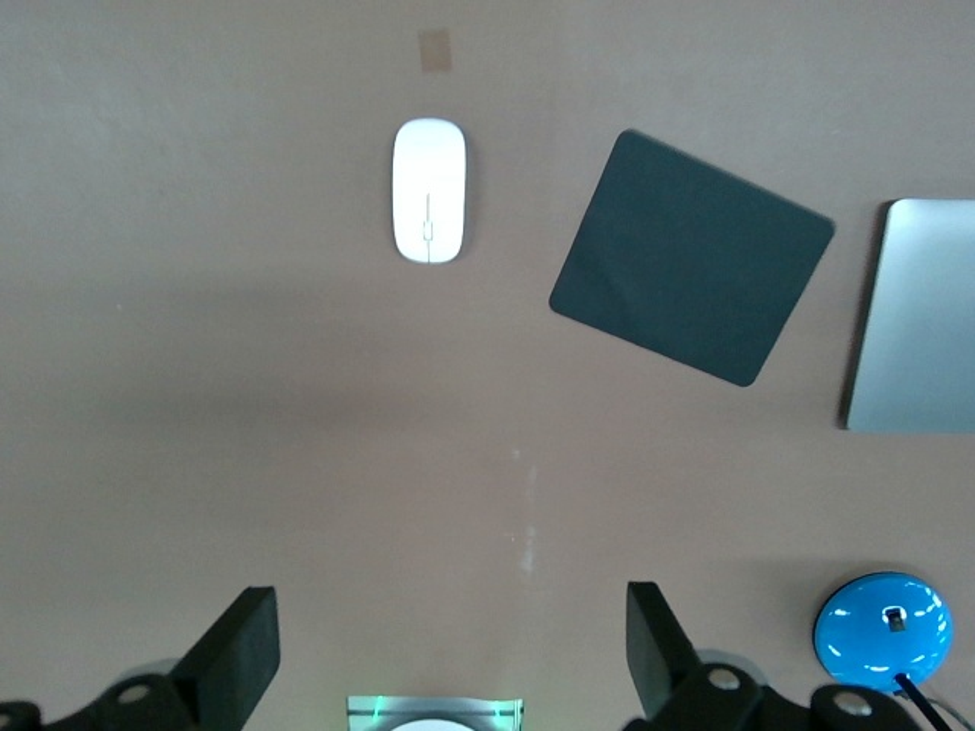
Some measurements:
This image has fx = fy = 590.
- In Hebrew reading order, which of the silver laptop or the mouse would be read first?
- the silver laptop
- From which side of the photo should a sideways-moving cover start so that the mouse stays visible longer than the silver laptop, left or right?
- right
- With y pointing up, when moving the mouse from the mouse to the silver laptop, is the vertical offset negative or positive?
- negative
